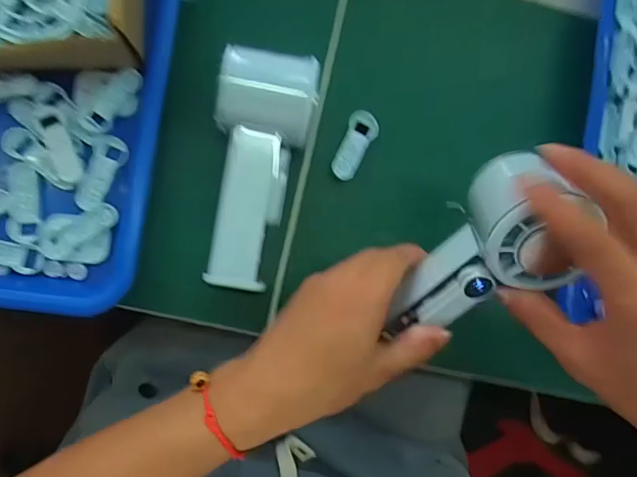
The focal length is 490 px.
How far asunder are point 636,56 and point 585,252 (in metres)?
0.249

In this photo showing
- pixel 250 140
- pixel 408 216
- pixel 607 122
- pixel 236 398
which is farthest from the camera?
pixel 408 216

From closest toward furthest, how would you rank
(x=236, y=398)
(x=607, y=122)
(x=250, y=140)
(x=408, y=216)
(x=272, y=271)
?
(x=236, y=398), (x=250, y=140), (x=272, y=271), (x=607, y=122), (x=408, y=216)

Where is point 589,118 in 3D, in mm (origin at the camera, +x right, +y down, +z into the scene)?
(195, -86, 350)

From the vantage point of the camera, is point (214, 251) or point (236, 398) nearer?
point (236, 398)

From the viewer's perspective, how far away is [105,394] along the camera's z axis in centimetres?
46.8

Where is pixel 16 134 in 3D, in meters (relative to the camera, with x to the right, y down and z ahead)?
(-0.193, -0.066, 0.311)

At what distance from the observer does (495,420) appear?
111.4 cm

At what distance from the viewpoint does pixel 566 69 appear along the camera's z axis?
1.225 feet

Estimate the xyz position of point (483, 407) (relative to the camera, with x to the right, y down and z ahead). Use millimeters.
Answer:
(384, 392, 1129)

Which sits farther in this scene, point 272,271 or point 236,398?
point 272,271

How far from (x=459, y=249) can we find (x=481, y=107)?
0.172m

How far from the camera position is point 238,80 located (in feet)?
0.944

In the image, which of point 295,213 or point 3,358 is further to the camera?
point 3,358

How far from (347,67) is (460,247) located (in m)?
0.204

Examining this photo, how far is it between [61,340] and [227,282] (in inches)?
12.45

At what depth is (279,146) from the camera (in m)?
0.312

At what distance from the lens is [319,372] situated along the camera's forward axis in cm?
25.5

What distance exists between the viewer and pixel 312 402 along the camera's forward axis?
257mm

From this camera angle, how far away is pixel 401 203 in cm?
43.4

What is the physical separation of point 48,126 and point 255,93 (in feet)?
0.439

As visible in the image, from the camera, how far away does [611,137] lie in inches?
14.52

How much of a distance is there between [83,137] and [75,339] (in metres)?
0.302
